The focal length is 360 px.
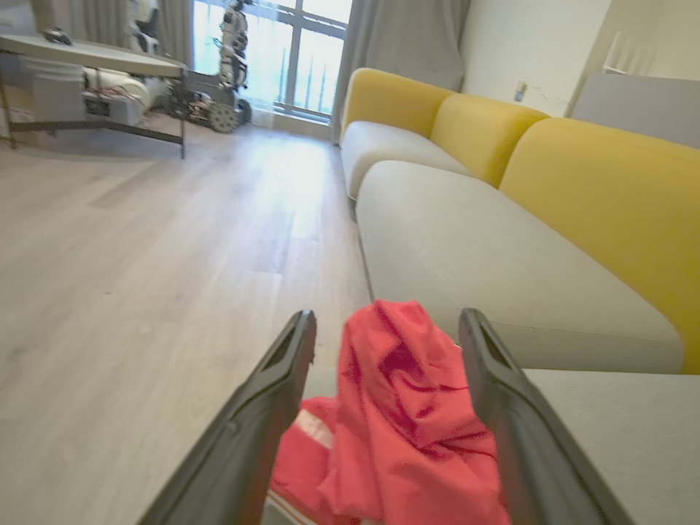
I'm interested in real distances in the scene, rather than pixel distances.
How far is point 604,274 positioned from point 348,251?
0.88m

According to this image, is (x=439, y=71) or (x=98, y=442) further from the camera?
(x=439, y=71)

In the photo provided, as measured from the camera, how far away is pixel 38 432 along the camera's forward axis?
2.090ft

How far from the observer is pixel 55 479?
0.58 metres

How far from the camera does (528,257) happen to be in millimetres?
769

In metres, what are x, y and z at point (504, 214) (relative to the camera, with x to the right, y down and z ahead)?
(0.457, -0.143, 1.038)

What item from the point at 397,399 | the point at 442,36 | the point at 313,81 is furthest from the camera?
the point at 313,81

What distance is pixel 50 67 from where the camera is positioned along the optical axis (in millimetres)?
1753

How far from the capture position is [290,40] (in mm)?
3191

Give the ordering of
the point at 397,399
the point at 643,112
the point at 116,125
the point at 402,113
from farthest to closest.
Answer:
the point at 402,113 → the point at 116,125 → the point at 643,112 → the point at 397,399

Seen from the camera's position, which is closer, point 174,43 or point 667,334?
point 667,334

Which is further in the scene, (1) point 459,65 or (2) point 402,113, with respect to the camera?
(1) point 459,65

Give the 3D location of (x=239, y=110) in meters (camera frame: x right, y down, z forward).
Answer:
(-0.891, -1.235, 3.026)

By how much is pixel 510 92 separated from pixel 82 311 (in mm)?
2308

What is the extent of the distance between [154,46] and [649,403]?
3283mm

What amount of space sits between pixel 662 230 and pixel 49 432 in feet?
4.21

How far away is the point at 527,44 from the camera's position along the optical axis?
78.20 inches

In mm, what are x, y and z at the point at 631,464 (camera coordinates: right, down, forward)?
(274, 199, 325)

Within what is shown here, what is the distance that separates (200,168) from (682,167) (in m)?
1.98

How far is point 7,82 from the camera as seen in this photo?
1627 millimetres

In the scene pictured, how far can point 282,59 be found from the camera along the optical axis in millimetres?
3260

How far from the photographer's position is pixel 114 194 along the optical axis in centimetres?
151.0

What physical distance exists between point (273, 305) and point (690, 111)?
138.4 centimetres
